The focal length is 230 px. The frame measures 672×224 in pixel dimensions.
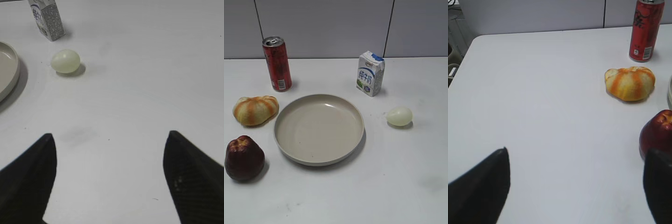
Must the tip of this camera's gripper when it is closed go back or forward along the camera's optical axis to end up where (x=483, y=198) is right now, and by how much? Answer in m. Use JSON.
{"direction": "back", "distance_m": 0.028}

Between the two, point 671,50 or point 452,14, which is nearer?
point 671,50

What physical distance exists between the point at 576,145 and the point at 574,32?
0.397m

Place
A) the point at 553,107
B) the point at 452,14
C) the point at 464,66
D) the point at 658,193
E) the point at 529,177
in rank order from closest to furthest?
the point at 658,193, the point at 529,177, the point at 553,107, the point at 464,66, the point at 452,14

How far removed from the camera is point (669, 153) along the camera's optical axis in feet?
1.121

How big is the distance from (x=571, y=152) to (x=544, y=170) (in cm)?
5.6

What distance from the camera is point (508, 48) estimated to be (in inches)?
25.95

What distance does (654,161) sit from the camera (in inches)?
4.06

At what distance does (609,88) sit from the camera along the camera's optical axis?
0.477 m

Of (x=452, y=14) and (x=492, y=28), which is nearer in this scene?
(x=492, y=28)

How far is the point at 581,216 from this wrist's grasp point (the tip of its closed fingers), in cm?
25.3

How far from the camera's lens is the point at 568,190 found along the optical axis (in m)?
0.368

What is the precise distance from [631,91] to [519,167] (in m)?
0.257

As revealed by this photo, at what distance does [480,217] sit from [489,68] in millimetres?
556

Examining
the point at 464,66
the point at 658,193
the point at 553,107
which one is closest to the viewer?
the point at 658,193

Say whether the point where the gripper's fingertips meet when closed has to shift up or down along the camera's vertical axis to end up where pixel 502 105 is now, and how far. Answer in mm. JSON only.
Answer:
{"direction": "up", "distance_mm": 42}

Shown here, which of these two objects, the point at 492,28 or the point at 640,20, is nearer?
the point at 640,20

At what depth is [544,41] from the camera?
66.5cm

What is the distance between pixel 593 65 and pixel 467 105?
308 millimetres

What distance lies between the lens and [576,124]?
0.451m

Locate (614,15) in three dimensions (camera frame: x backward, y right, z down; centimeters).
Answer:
(-66.2, 16.1, -28.3)

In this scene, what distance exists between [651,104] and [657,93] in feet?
0.118

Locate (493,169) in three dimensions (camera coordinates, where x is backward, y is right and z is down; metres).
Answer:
(-0.101, -0.028, 0.024)

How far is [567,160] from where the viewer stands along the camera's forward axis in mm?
403

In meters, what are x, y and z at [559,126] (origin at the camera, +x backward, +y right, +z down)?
(-0.452, -0.001, 0.029)

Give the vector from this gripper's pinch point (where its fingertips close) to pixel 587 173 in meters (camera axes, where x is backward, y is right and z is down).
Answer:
(-0.260, 0.037, 0.074)

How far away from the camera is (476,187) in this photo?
8.7cm
